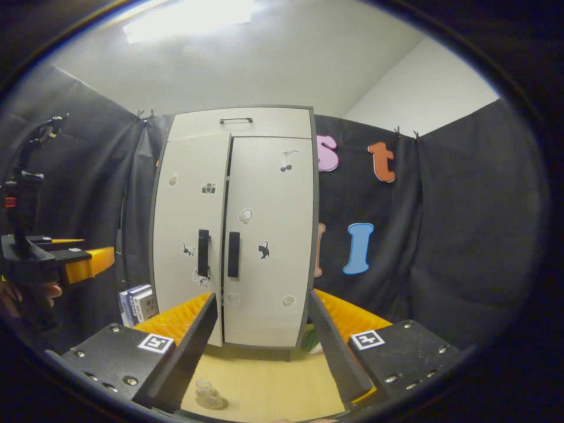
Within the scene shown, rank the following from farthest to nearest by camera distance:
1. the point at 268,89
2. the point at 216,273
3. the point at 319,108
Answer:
the point at 319,108 → the point at 268,89 → the point at 216,273

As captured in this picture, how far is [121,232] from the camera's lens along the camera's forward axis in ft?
2.40

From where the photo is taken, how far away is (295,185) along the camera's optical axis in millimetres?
544

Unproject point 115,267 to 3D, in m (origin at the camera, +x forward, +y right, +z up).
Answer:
(0.654, -0.860, -0.330)

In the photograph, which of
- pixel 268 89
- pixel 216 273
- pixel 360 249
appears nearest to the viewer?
pixel 216 273

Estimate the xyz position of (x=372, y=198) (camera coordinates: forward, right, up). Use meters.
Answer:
(0.964, 0.509, 0.085)

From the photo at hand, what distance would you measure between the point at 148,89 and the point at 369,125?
239.7 cm

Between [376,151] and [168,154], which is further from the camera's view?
[376,151]

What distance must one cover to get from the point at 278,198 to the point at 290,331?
0.48 metres

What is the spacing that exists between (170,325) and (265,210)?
1.488ft

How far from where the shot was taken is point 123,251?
28.32 inches

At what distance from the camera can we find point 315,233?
535 millimetres

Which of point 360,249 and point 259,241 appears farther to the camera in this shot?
point 360,249

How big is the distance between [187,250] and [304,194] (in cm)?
38.8

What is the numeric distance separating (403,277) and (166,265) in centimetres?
126.1

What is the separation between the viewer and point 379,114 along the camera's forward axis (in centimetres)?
167.0

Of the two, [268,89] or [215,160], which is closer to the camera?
[215,160]

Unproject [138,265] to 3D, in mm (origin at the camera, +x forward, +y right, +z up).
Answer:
(731, -740, -323)

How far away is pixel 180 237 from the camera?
48.1cm

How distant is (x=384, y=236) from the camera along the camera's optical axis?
0.96 m

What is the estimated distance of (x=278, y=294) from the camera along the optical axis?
1.633ft

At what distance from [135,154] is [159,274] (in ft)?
2.74

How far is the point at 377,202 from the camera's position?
967 mm
